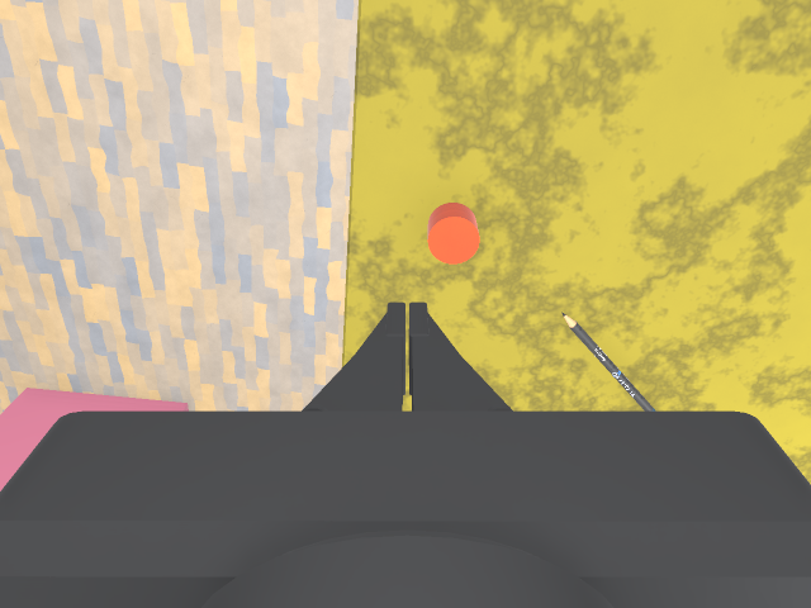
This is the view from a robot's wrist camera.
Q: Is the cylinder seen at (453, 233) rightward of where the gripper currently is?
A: Yes.
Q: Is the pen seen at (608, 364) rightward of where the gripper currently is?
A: Yes.
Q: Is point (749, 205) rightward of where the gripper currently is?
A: Yes.
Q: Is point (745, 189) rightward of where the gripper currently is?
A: Yes.
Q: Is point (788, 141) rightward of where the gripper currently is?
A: Yes.
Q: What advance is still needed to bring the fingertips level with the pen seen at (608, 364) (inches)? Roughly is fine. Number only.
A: 9
